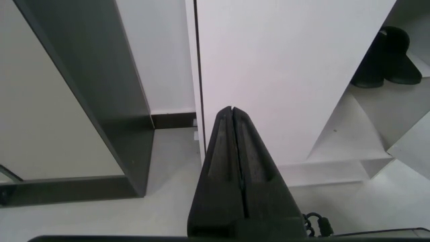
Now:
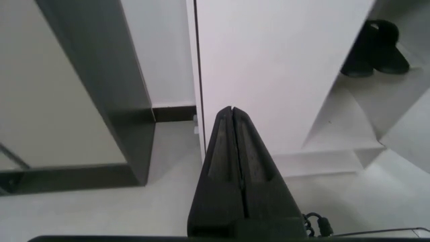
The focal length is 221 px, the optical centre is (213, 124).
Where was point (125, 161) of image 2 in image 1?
[122, 173]
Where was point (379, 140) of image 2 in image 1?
[386, 150]
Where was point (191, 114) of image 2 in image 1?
[190, 121]
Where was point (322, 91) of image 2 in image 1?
[330, 103]
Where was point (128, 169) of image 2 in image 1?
[125, 180]
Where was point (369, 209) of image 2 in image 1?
[376, 221]
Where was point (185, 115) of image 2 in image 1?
[184, 122]
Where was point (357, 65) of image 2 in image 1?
[367, 75]
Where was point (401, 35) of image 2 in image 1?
[411, 42]
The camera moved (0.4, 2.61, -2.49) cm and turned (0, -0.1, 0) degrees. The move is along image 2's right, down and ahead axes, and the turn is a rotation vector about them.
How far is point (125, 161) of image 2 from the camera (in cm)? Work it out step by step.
In image 1: (122, 173)
Lens distortion: small
With the camera's turn undone = (122, 173) rotated by (0, 0.1, 0) degrees = (122, 173)
Shift in y = 173 − 161 = 12 px
Pixels from centre = 173 − 124 = 49 px
Depth = (focal length × move down − pixels from centre × move ahead) ÷ shift = (221 × 2.61 − 49 × (-2.49)) ÷ 12 = (576.81 − (-122.01)) ÷ 12 = 698.82 ÷ 12 = 58.2 cm
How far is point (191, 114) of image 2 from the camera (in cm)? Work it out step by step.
In image 1: (190, 121)
Lens distortion: small
With the camera's turn undone = (190, 121) rotated by (0, 0.1, 0) degrees = (190, 121)
Shift in y = 121 − 114 = 7 px, too small to triangulate
Depth by eye ≈ 86.2 cm
